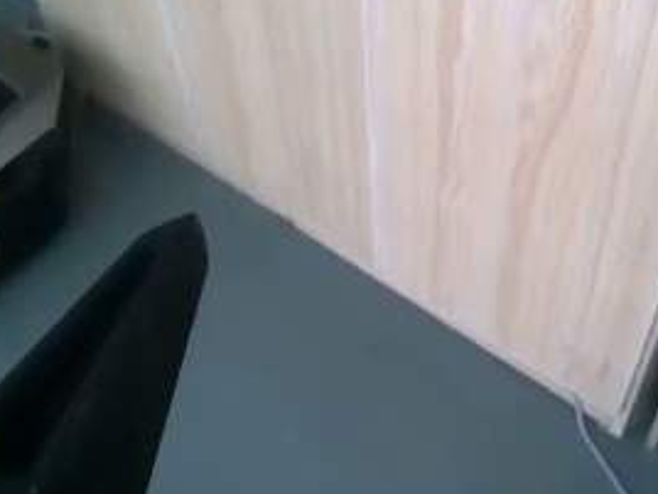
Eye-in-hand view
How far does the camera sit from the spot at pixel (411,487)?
about 109.9 centimeters
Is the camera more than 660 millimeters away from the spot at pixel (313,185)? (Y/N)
Y
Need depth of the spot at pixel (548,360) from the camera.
about 109.3 centimeters
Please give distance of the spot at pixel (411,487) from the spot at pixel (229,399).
about 30.3 centimeters
